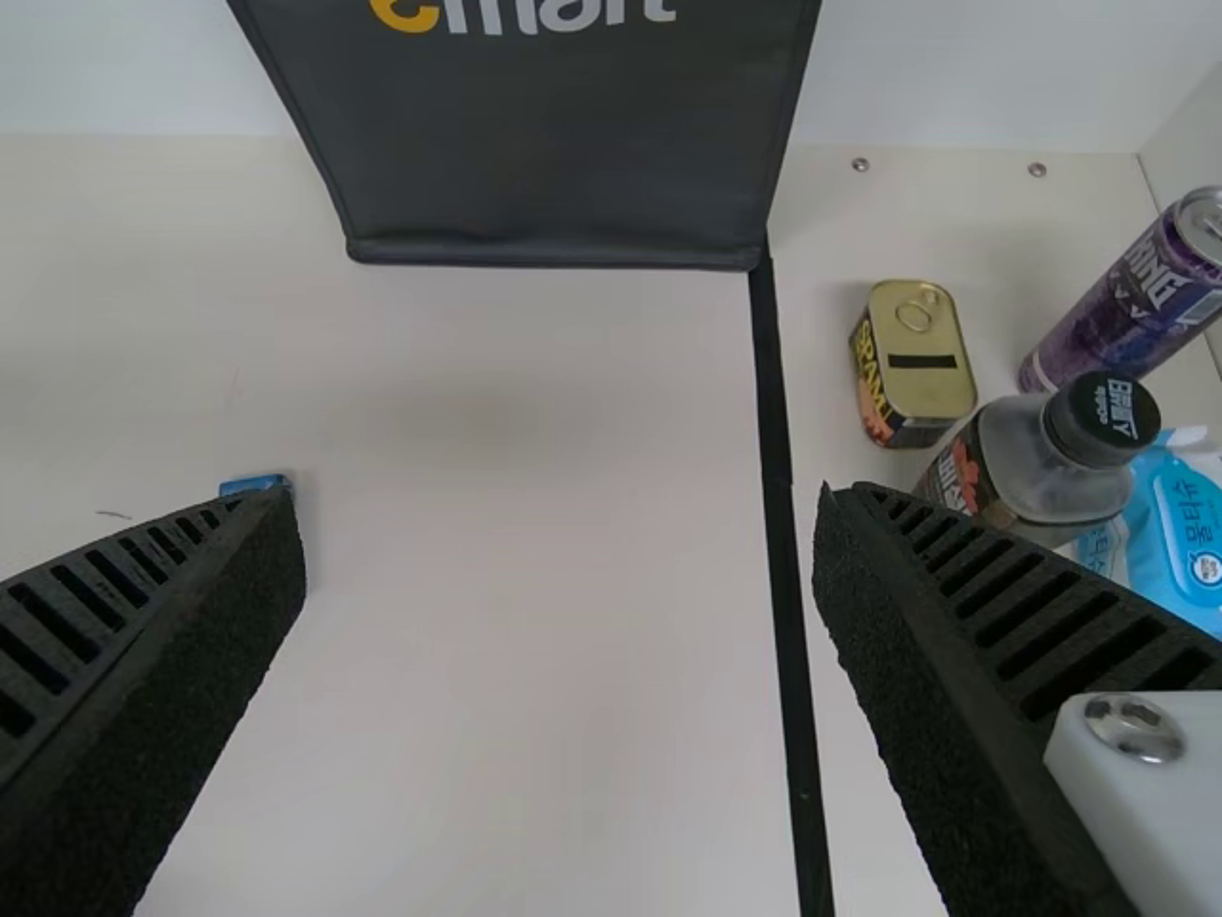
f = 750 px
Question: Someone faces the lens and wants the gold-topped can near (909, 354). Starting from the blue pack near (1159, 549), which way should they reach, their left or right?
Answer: right

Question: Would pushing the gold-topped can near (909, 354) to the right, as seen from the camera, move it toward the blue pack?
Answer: yes

